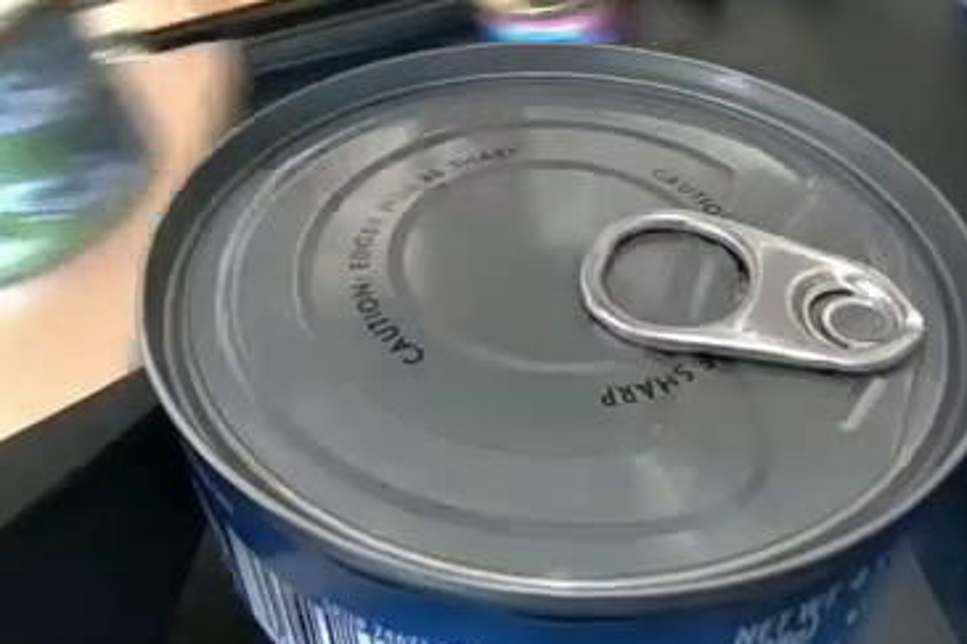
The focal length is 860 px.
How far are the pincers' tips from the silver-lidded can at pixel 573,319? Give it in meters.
About 0.03 m.
